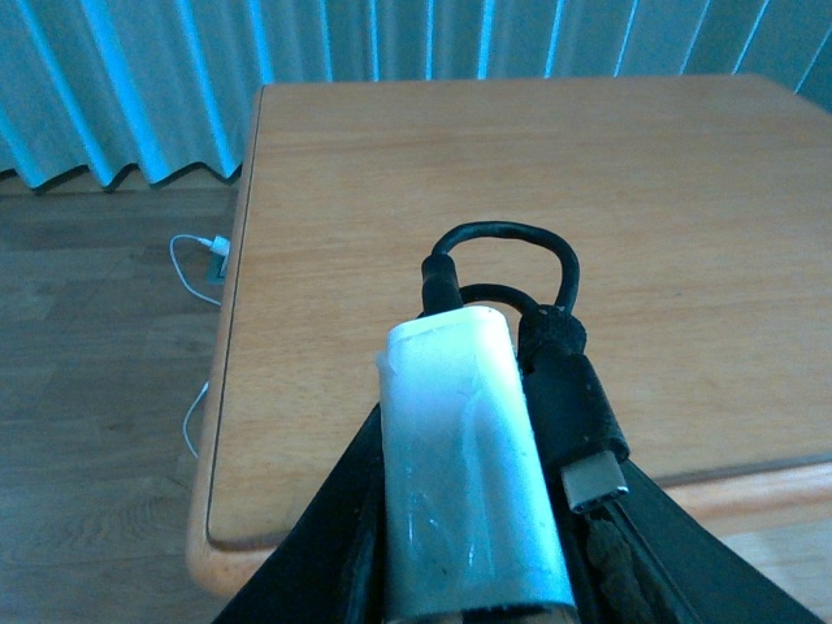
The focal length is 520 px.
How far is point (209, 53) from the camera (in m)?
1.06
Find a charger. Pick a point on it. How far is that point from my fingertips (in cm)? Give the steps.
Where the fingertips would meet: at (460, 428), depth: about 10.2 cm
Charger: at (449, 377), depth: about 7.7 cm
Ahead = object depth - fingertip depth = 7.7 - 10.2 = -2.5 cm
Right of the fingertips: about -0.4 cm
Down from the fingertips: about -1.3 cm
Straight-line distance = sqrt(ahead^2 + right^2 + down^2) = sqrt((-2.5)^2 + (-0.4)^2 + (-1.3)^2) = 2.8 cm
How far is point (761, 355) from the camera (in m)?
0.22
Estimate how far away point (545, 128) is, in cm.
38.6
